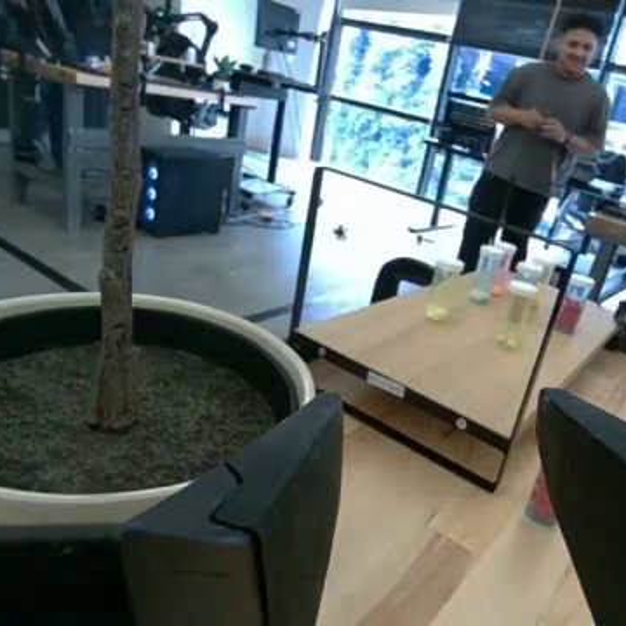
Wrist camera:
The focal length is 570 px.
Seen from the wrist camera, the potted plant at (21, 425) sits off the gripper axis vertically, at 4 cm down.
Relative to the end effector, the potted plant at (21, 425) falls on the left.
